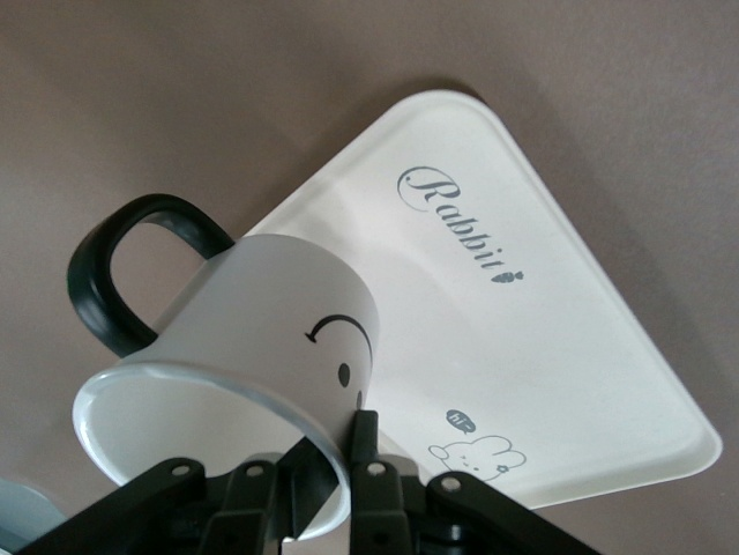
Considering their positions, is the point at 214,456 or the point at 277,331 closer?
the point at 277,331

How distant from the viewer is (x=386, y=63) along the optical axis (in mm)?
200

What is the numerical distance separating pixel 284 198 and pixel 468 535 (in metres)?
0.195

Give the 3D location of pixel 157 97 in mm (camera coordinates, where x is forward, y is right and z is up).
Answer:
(231, -112, 96)

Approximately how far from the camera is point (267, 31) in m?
0.202

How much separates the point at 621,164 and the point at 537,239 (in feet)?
0.167

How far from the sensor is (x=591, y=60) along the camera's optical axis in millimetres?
184

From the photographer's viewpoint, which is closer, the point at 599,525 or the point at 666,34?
the point at 666,34

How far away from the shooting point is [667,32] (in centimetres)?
17.3

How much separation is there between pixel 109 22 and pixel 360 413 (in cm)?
21.8

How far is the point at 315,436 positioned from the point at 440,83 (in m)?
0.159

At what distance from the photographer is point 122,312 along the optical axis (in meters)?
0.127

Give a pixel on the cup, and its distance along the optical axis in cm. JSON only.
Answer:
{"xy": [248, 363], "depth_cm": 12.8}

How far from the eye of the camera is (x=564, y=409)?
297 mm

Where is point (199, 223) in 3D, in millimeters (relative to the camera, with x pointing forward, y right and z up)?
(164, -64, 22)

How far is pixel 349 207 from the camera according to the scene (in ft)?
0.790

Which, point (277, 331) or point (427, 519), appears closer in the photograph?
point (427, 519)

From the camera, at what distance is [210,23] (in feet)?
0.673
